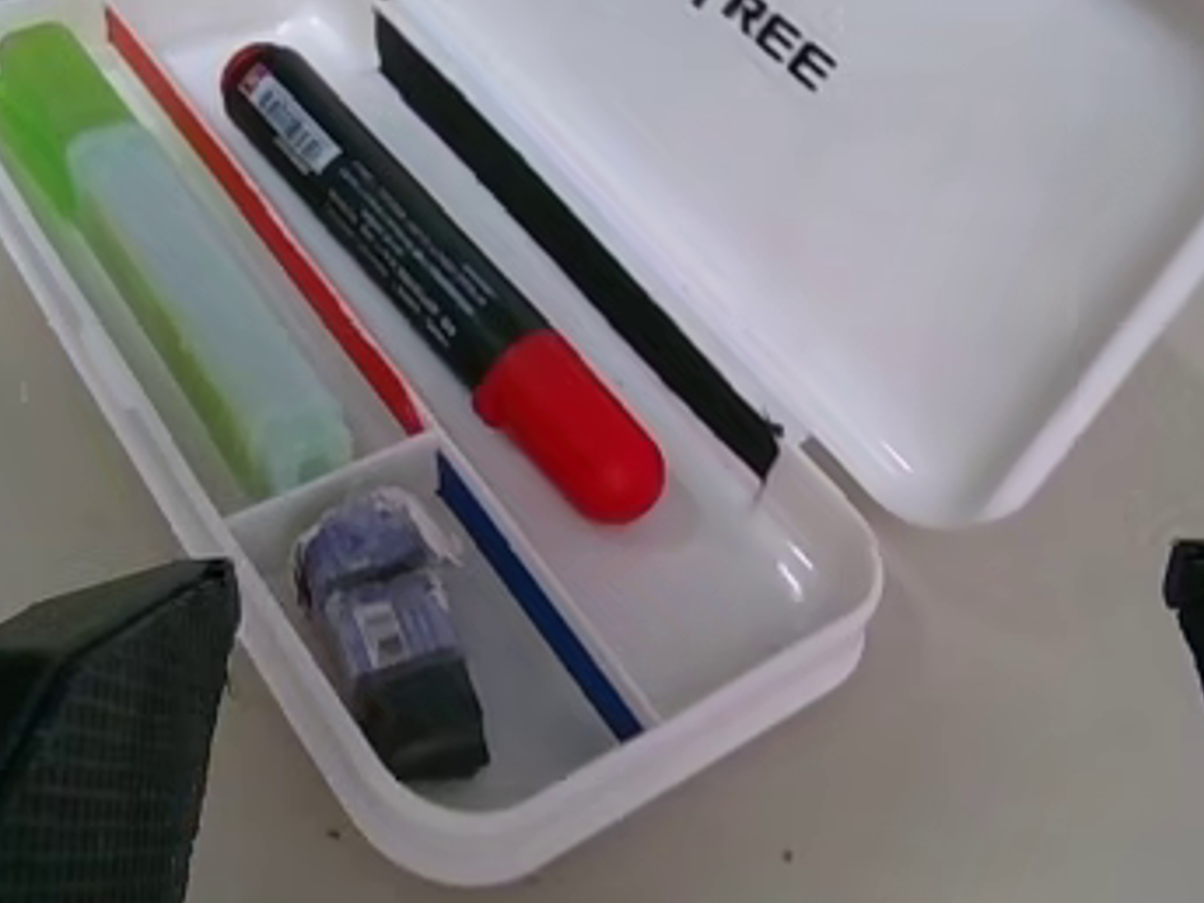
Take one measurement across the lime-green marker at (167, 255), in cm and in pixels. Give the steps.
Physical size ≈ 1.8 cm
Endpoints: (118, 291), (208, 225)
Size in pixels = √((208 - 118)² + (291 - 225)²) = 112 px
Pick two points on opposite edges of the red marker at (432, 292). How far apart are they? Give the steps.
Physical size ≈ 1.7 cm
Endpoints: (407, 316), (479, 249)
Size in pixels = √((479 - 407)² + (316 - 249)²) = 98 px
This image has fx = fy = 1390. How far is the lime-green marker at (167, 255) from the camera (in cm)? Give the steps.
Distance = focal length · physical size / size in pixels = 1390 · 1.8 / 112 = 22.3 cm
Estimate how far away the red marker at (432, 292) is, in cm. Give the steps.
Distance = focal length · physical size / size in pixels = 1390 · 1.7 / 98 = 24.1 cm
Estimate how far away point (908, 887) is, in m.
0.197
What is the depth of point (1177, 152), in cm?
17.4
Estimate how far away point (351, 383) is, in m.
0.239
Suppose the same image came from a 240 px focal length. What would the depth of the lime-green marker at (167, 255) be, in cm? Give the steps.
Distance = focal length · physical size / size in pixels = 240 · 1.8 / 112 = 3.9 cm
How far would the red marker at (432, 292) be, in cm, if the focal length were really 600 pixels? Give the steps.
Distance = focal length · physical size / size in pixels = 600 · 1.7 / 98 = 10.4 cm
